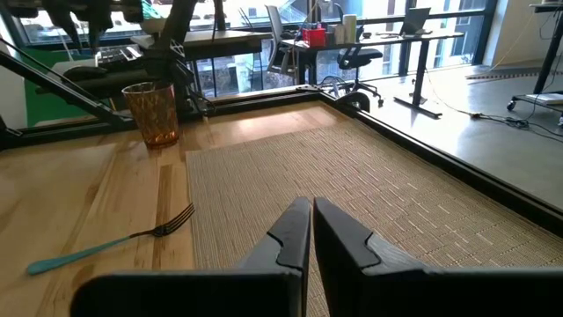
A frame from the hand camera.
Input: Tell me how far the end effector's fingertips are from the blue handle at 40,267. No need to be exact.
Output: 13 in
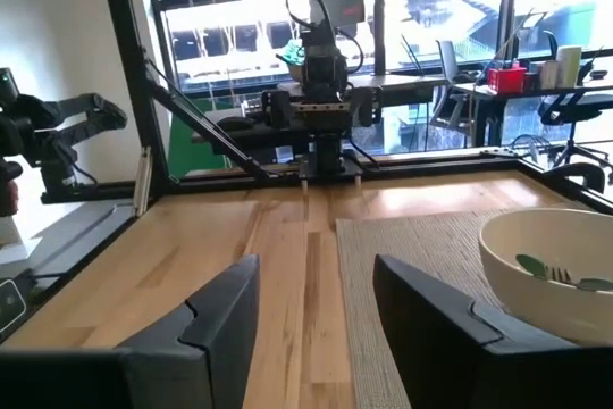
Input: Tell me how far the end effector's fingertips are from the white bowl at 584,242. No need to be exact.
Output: 15 in
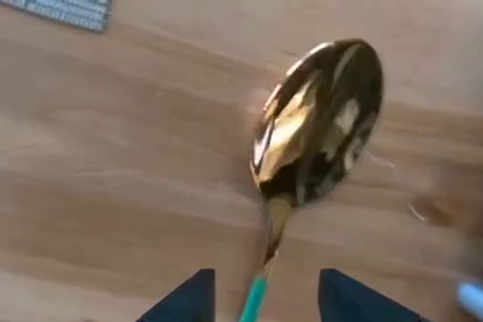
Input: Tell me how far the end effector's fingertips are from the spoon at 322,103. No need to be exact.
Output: 2 in
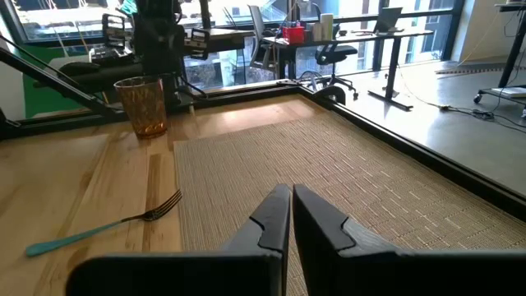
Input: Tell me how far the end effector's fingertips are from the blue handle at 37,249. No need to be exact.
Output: 13 in
